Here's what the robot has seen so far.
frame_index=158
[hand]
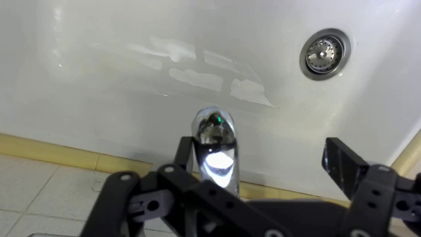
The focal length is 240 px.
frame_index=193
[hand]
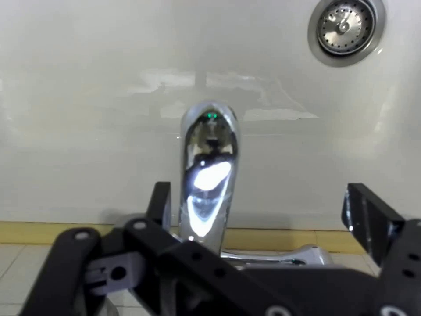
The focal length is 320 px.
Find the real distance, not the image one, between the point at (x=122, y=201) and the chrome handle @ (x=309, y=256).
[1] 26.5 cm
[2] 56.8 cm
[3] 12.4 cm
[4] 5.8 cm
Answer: 1
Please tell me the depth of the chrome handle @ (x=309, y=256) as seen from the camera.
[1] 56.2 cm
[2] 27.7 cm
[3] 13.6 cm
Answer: 2
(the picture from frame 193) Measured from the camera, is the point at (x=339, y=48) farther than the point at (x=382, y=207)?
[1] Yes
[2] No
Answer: 1
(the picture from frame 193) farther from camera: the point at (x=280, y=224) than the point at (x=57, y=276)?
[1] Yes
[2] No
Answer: 1
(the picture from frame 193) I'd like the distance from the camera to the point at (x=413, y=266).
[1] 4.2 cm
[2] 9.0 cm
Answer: 2
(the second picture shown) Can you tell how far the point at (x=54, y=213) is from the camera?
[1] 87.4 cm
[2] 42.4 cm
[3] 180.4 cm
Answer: 2
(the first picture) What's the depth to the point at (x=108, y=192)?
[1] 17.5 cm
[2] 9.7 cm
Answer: 2
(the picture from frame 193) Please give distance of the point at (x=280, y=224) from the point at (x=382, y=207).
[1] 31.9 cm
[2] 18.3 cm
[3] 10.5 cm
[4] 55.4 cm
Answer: 1
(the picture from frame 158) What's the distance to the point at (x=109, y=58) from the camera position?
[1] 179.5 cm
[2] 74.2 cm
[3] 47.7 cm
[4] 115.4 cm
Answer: 3
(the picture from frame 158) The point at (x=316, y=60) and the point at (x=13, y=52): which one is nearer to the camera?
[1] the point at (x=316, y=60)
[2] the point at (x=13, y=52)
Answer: 2
